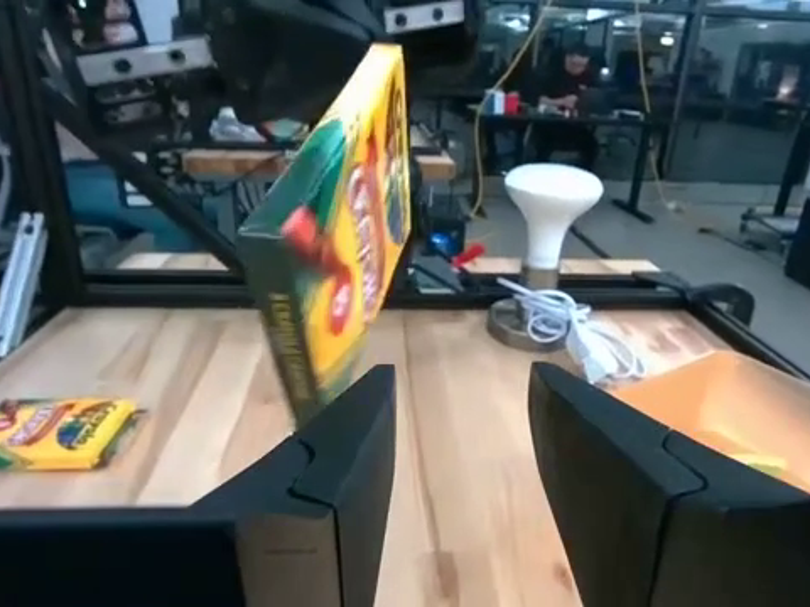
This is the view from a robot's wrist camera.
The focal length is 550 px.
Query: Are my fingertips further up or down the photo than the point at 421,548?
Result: In the photo, the fingertips appear further up.
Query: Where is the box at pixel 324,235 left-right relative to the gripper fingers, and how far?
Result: I'd say 3.0 cm to the left.
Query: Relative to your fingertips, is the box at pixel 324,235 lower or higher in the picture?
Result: The box at pixel 324,235 is higher in the picture.
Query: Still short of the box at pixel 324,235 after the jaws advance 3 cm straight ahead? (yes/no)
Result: no
